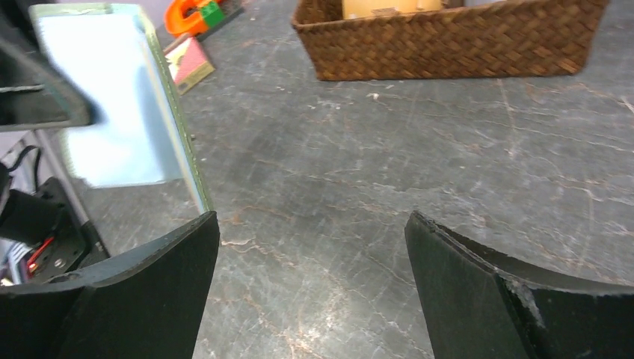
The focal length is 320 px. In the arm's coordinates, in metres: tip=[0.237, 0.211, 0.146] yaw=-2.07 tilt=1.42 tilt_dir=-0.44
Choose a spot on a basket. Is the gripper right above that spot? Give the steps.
Basket: at (511, 37)
Where the gripper would land: (375, 280)
Error right in the picture ≈ 0.137 m
Error up in the picture ≈ 0.169 m
Picture right, in the arm's axes = (cos(yaw), sin(yaw)) = (cos(-2.07), sin(-2.07)) = (-0.479, -0.878)
Picture up, in the arm's axes = (-sin(yaw), cos(yaw)) = (0.878, -0.479)
Move = error right × picture right + error up × picture up = 0.137 × (-0.479, -0.878) + 0.169 × (0.878, -0.479) = (0.083, -0.201) m
Target = tip + move = (0.237, 0.211) + (0.083, -0.201) = (0.320, 0.010) m
Distance to move = √(0.083² + (-0.201)²) = 0.217 m
Lined up (within 0.02 m)? 0.217 ≥ 0.02, so no
